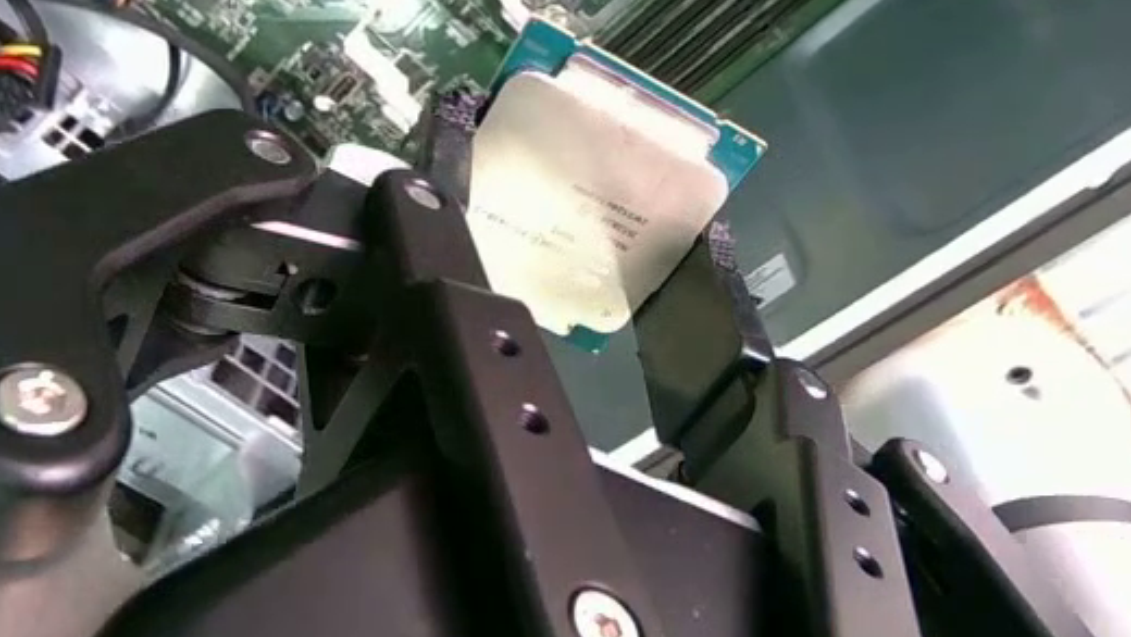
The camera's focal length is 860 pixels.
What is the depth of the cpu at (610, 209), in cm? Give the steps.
Physical size ≈ 4.3 cm
Edge pixels: (475, 133), (685, 252)
Apparent size = √((685 − 475)² + (252 − 133)²) = 241 px
Depth = focal length × physical size / apparent size = 860 × 4.3 / 241 = 15.3 cm
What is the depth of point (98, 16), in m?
0.334
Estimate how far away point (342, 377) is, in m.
0.110
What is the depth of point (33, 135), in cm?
32.8
